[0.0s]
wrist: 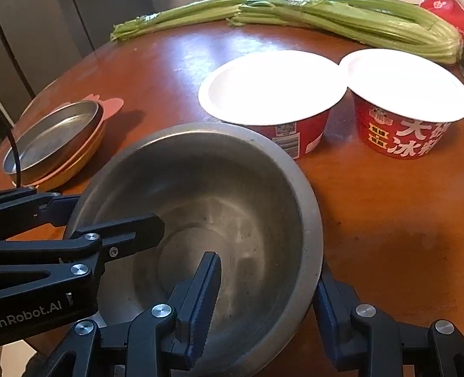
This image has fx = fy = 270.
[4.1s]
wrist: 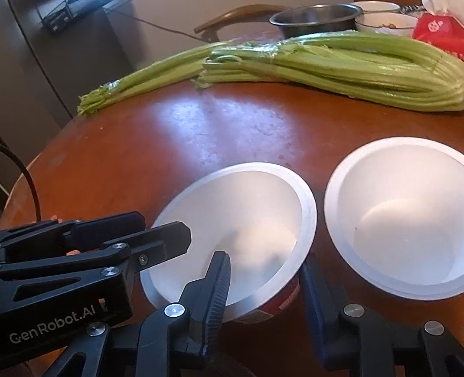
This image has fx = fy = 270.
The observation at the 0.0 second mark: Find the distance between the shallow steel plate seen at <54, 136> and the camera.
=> I'd say 28.6 cm.
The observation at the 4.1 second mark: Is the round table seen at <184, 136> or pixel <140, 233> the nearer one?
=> Pixel <140, 233> is closest.
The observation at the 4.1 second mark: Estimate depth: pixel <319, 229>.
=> It's roughly 19.0 cm from the lens.
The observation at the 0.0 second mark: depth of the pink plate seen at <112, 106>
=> It's about 26.5 cm away.
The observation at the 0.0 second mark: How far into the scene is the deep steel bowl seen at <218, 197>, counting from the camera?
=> Around 16.7 cm.
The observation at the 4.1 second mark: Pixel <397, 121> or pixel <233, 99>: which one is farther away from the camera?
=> I'd go with pixel <233, 99>.
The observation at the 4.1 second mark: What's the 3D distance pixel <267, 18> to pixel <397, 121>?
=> That's roughly 110.4 cm.
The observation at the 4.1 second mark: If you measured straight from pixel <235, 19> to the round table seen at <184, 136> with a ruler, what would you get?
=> Straight line: 103.7 cm.
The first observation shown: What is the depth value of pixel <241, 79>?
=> Looks like 21.0 cm.
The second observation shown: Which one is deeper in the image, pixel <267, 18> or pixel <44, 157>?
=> Pixel <267, 18> lies farther out.
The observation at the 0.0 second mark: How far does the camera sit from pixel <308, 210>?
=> The depth is 11.2 cm.
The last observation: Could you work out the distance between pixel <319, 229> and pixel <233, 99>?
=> Estimated: 24.6 cm.
